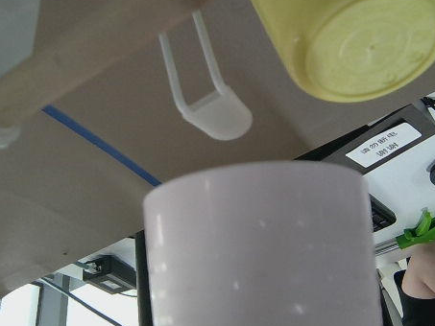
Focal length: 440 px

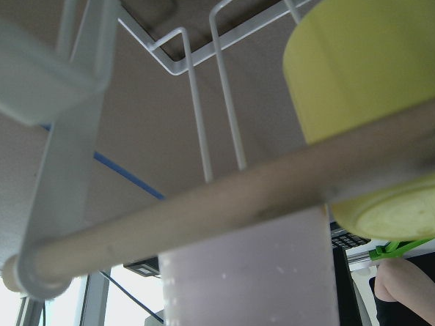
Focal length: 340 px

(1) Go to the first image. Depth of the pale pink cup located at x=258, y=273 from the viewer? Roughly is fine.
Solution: The distance from the camera to the pale pink cup located at x=258, y=273 is 4 inches.
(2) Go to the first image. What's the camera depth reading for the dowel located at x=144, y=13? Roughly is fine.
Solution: In camera coordinates, the dowel located at x=144, y=13 has a depth of 4 inches.
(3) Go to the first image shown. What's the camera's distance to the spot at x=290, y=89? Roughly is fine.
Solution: Seen from the camera, the spot at x=290, y=89 lies at a depth of 15 inches.
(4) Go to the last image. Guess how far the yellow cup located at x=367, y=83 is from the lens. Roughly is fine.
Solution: The picture puts the yellow cup located at x=367, y=83 at a depth of 4 inches.
